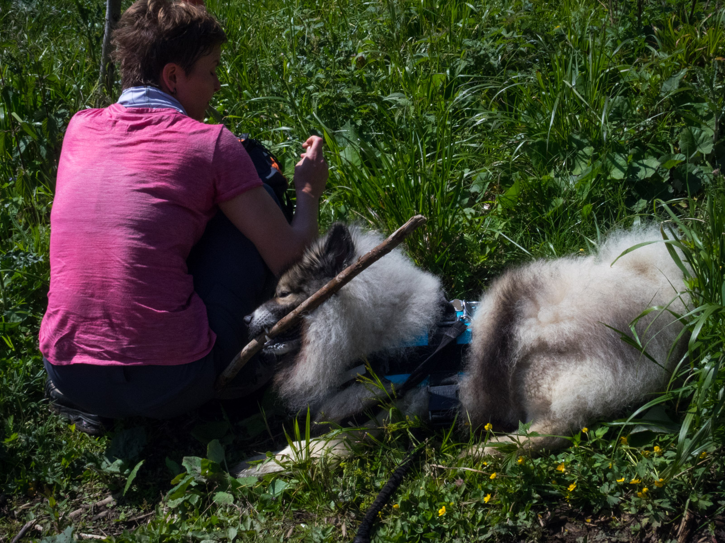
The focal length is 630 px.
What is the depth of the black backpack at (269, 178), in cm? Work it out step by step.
Opposite edges: (245, 133), (291, 220)
Actual size ≈ 42.5 cm
Size in the image = √((291 - 245)² + (220 - 133)²) = 98 px
Depth = focal length × actual size / size in the image = 630 × 42.5 / 98 = 273.2 cm
